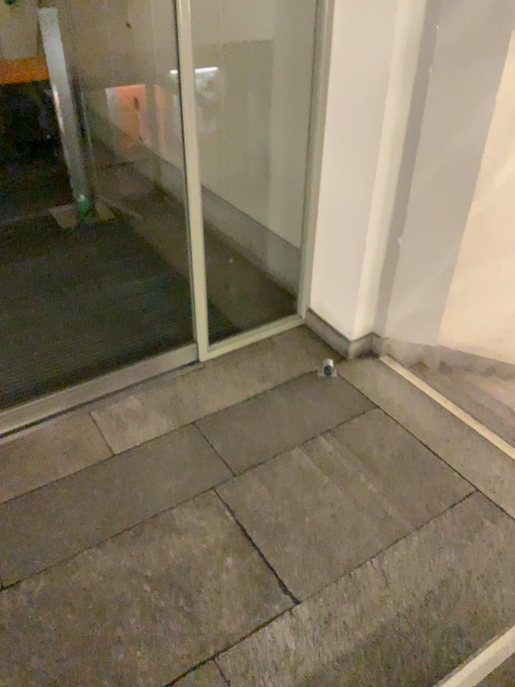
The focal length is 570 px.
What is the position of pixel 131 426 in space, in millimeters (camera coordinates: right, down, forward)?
(-536, 388, 2449)

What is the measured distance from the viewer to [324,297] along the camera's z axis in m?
2.88

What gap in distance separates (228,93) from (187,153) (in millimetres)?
1320

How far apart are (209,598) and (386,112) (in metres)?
1.91

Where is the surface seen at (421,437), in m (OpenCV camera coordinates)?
(0.70, 0.43, 2.43)

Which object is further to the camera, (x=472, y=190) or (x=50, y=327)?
(x=50, y=327)

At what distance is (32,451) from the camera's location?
2338mm

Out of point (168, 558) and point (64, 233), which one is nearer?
point (168, 558)

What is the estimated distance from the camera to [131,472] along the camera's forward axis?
2248mm

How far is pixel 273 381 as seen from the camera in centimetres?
271

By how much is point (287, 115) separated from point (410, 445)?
176cm

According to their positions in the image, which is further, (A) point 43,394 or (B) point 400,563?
(A) point 43,394

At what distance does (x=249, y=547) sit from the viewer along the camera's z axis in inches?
78.3

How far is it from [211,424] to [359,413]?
2.15 ft

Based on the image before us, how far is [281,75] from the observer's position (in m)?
2.88

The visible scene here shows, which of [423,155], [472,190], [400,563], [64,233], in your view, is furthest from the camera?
[64,233]

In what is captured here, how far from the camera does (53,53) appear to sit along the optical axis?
3713 mm

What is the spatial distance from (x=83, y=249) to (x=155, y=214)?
696mm

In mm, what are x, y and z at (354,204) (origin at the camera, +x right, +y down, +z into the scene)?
(438, -592, 2559)

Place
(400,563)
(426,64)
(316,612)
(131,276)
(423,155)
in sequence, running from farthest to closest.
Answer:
(131,276)
(423,155)
(426,64)
(400,563)
(316,612)

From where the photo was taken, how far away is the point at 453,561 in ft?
6.41

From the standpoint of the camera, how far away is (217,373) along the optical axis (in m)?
2.74

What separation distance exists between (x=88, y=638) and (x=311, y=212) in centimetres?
196
